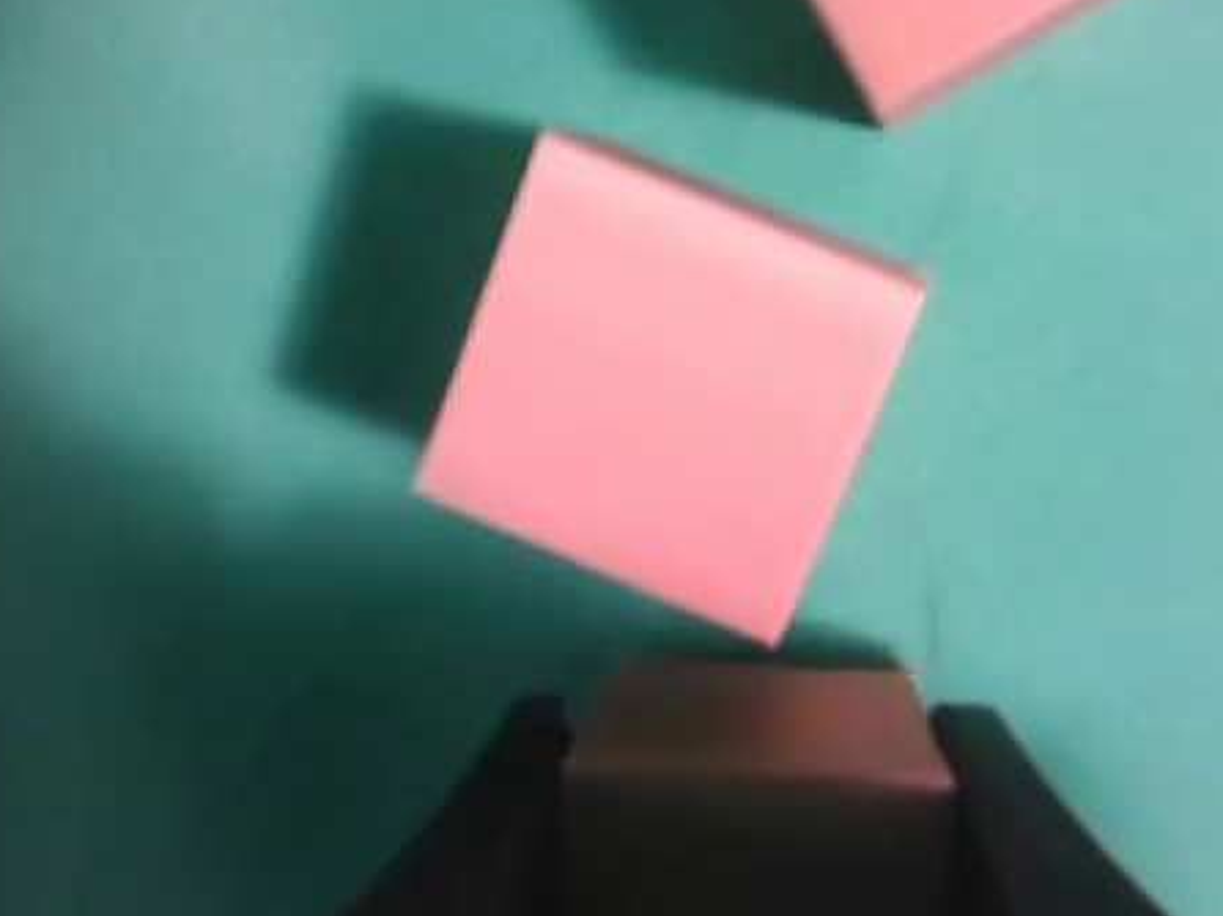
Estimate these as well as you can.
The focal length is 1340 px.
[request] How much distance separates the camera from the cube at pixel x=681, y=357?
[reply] 9.8 cm
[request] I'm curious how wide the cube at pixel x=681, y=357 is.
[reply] 3.0 cm
